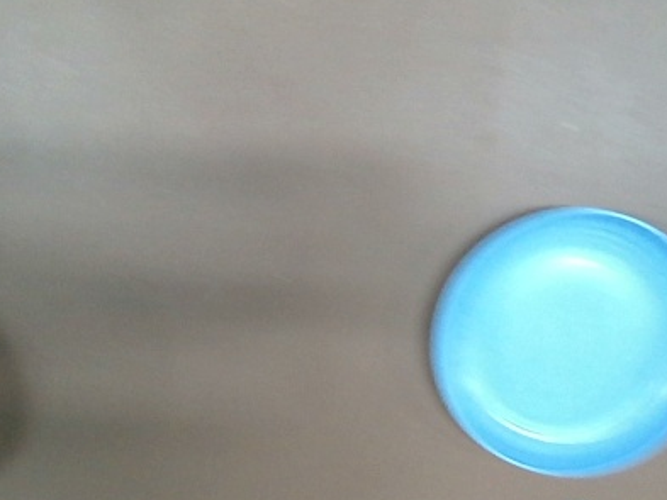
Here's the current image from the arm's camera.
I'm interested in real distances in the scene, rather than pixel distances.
dist the spot at (574,361) to the spot at (126,238):
341 mm
sensor-to-spot at (511,56) distance:
443 mm
the spot at (574,361) distance from viewpoint:
460 mm
camera-to-spot at (126,238) distance:
502 mm
true distance the spot at (511,56) to the spot at (662,214):
154 mm
